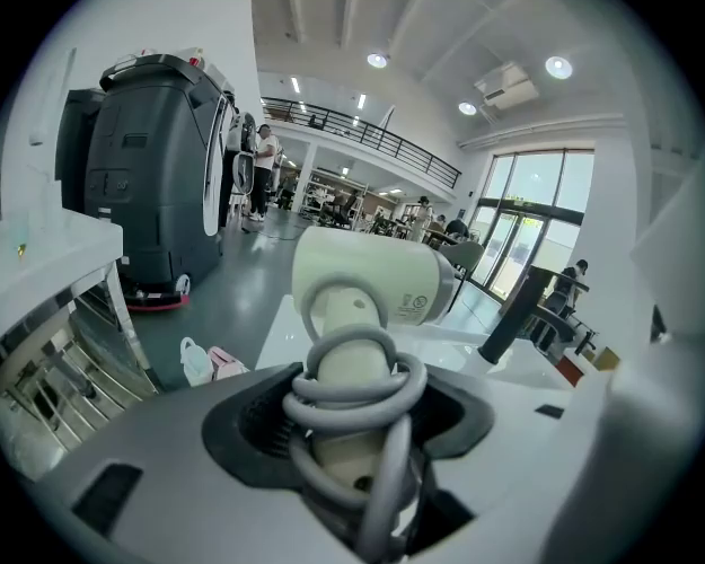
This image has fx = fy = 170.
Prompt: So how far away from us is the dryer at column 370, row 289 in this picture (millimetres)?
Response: Approximately 111mm.

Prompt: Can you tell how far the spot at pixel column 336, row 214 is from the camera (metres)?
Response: Close to 3.866m.

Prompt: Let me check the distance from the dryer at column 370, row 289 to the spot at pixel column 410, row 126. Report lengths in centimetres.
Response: Approximately 696.6cm.

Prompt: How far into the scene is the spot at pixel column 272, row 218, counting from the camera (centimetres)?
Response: Close to 308.3cm.

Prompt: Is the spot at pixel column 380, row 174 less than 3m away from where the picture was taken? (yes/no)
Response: no

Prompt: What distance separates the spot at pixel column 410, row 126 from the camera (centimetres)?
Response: Around 432.8cm.

